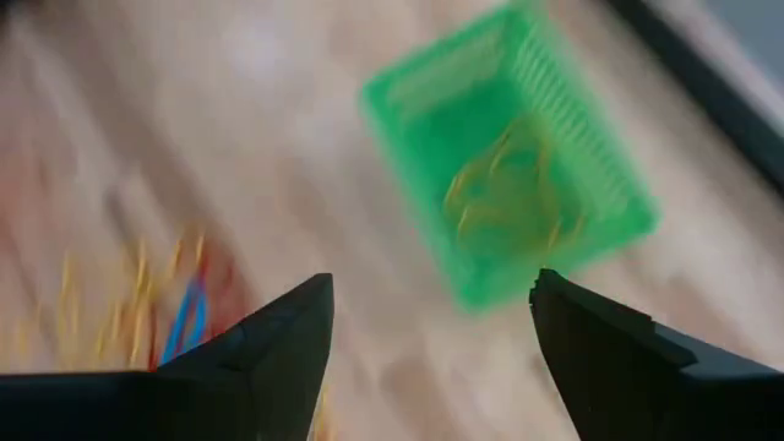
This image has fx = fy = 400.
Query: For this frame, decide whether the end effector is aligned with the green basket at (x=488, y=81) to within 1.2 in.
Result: no
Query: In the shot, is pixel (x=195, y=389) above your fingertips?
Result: no
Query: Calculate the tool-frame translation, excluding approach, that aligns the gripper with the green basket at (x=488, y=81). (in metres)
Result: right 0.051 / up 0.050
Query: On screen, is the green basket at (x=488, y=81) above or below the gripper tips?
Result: above
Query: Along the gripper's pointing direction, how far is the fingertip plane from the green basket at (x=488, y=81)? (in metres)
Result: 0.199
